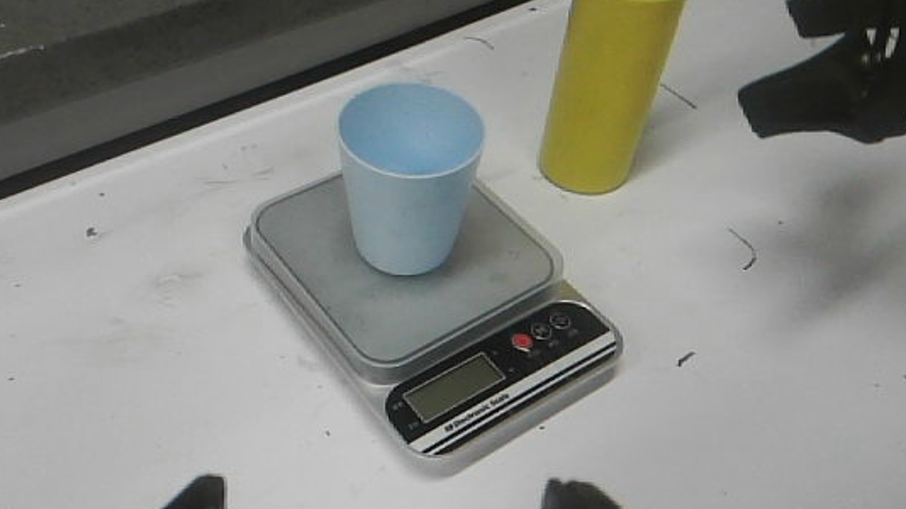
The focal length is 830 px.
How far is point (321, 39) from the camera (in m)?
0.626
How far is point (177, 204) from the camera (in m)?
0.552
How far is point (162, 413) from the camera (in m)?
0.450
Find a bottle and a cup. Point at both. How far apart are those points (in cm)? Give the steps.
Bottle: at (623, 19), depth ≈ 47.3 cm
Cup: at (411, 138), depth ≈ 45.5 cm
Gap across the image ≈ 13.9 cm
Depth gap = 47.3 − 45.5 = 1.8 cm
Total distance = √(gap across the image² + depth gap²) = √(13.9² + 1.8²) = 14.0 cm
